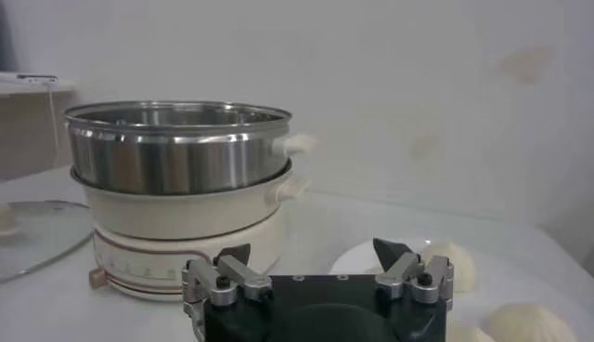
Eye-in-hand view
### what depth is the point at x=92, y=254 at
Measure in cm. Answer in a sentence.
The depth is 47.0 cm.

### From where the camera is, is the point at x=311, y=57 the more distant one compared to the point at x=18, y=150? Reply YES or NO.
NO

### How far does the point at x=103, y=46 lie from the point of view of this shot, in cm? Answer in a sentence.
Its depth is about 83.5 cm.

